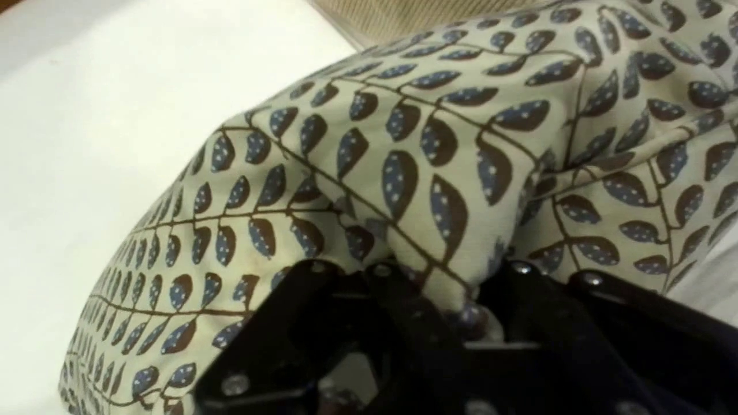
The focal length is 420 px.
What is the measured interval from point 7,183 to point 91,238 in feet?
0.307

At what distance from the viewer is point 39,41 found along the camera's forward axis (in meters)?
0.438

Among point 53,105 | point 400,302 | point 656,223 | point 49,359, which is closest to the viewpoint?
point 400,302

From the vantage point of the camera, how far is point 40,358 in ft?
1.237

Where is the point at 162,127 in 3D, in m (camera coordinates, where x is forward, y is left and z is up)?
(0.437, 0.212, 0.082)

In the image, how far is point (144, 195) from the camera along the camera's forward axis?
16.51 inches

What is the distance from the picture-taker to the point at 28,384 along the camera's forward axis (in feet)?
1.218

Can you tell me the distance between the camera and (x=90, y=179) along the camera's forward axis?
1.360 ft

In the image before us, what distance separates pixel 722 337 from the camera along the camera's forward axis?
0.314 feet

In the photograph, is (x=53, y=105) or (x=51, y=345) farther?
(x=53, y=105)

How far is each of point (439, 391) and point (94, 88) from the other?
0.489 m

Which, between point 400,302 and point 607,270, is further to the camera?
point 607,270

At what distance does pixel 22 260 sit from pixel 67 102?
0.159 m

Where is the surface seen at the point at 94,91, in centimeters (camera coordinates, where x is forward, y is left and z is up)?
(43.4, 27.9, 11.8)

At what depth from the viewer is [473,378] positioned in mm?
75

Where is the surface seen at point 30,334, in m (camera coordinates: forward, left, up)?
(0.380, 0.301, -0.113)

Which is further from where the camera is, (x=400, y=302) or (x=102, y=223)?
(x=102, y=223)

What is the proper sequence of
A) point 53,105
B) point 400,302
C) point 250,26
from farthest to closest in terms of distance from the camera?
point 250,26 > point 53,105 > point 400,302

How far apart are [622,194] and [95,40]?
51.1cm

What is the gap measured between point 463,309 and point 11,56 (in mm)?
535

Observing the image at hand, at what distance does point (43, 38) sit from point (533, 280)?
1.751 ft

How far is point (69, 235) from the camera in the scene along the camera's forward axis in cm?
40.1

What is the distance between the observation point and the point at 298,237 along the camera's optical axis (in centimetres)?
13.9
